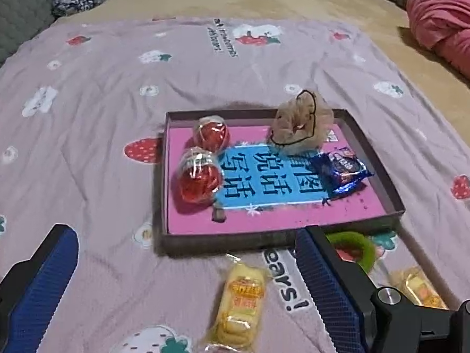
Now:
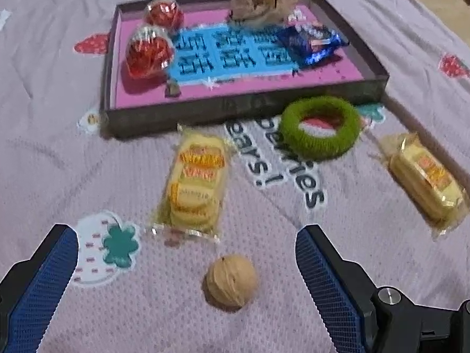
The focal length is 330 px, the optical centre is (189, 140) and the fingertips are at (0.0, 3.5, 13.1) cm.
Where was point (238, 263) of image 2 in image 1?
out of view
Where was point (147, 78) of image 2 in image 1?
[198, 203]
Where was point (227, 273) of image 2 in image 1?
out of view
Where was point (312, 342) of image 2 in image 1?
out of view
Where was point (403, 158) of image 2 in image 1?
[406, 290]
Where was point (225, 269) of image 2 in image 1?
out of view
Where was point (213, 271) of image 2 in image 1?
out of view
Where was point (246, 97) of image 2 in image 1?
[282, 230]
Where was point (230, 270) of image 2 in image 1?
out of view
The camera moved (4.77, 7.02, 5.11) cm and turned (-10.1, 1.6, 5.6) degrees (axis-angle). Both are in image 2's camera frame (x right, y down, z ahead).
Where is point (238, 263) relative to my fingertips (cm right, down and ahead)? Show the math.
Same point in image 1: out of view, so can't triangulate
Depth ≈ 20.1 cm
Right of the camera ≈ 3.2 cm
Down from the camera ≈ 8.0 cm
From the fingertips = (right, down, depth) − fingertips = (3.2, 8.0, 20.1) − (0.0, 3.5, 13.1) = (3.2, 4.5, 7.0) cm
Would closing now pinch that exact spot? no
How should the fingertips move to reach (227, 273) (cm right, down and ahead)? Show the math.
Same point in image 1: out of view, so can't triangulate
Depth ≈ 19.7 cm
Right of the camera ≈ 2.4 cm
Down from the camera ≈ 8.5 cm
From the fingertips = (right, down, depth) − fingertips = (2.4, 8.5, 19.7) − (0.0, 3.5, 13.1) = (2.4, 5.0, 6.6) cm
Would closing now pinch that exact spot? no
